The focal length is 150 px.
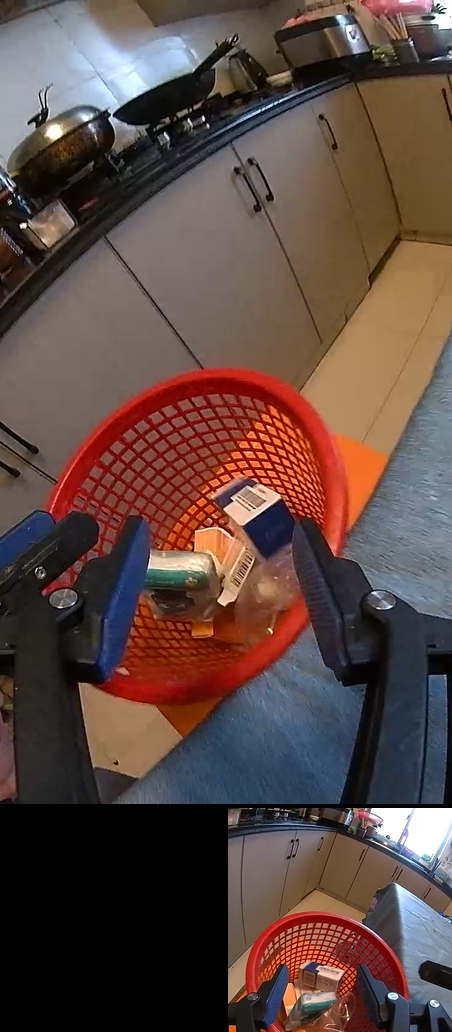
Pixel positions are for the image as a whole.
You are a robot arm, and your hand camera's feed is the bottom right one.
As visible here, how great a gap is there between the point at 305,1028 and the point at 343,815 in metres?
1.586

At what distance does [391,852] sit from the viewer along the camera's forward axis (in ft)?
4.245

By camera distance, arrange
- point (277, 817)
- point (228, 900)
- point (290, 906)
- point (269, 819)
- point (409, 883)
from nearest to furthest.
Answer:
point (228, 900) → point (269, 819) → point (277, 817) → point (290, 906) → point (409, 883)

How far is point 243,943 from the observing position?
2.415 ft

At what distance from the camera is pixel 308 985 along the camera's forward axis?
246 mm

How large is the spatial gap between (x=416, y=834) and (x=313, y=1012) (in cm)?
217.6

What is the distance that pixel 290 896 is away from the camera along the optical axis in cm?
112.3

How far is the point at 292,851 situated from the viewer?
796 mm

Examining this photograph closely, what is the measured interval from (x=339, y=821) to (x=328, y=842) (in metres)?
0.273

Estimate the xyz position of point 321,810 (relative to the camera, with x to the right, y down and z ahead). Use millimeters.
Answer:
(-152, -1150, 1231)

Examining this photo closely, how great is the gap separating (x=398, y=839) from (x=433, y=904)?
0.948 metres

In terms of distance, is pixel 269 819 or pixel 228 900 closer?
pixel 228 900

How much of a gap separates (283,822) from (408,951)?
757 millimetres

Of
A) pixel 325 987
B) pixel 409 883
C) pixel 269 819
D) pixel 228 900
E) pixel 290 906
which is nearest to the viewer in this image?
pixel 325 987

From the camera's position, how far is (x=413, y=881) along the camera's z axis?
1.352 meters

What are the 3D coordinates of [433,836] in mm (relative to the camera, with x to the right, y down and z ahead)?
(1306, -1143, 1478)

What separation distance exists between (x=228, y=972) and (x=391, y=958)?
87.6 centimetres

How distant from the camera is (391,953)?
21.7 cm

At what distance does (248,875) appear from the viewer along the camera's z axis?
54.3 cm

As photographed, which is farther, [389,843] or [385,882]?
[389,843]

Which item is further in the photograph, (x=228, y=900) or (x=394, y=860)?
(x=394, y=860)

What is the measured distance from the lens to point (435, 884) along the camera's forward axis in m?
1.281

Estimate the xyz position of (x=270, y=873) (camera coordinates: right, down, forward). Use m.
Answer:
(-0.366, -0.258, 0.707)
